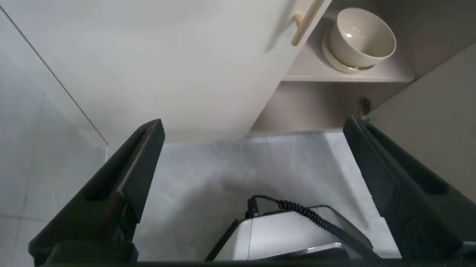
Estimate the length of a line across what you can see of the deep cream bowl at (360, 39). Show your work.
Real size ≈ 14.3 cm
Opposite edges: (333, 27), (392, 53)
Size in the image = sqrt((392 - 333)^2 + (53 - 27)^2) = 64 px
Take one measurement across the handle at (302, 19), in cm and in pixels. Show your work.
Real size ≈ 2.6 cm
Opposite edges: (294, 15), (310, 24)
Size in the image = sqrt((310 - 294)^2 + (24 - 15)^2) = 18 px
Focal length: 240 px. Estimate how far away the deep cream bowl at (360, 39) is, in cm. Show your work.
Distance = focal length * real size / size in the image = 240 * 14.3 / 64 = 53.6 cm
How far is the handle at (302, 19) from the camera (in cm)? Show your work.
Distance = focal length * real size / size in the image = 240 * 2.6 / 18 = 34.7 cm
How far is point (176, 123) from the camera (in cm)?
59.5
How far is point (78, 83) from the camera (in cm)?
39.3
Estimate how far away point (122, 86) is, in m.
0.42
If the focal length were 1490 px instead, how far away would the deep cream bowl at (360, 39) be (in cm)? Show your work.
Distance = focal length * real size / size in the image = 1490 * 14.3 / 64 = 332.9 cm
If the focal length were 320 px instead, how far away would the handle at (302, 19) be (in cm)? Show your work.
Distance = focal length * real size / size in the image = 320 * 2.6 / 18 = 46.2 cm
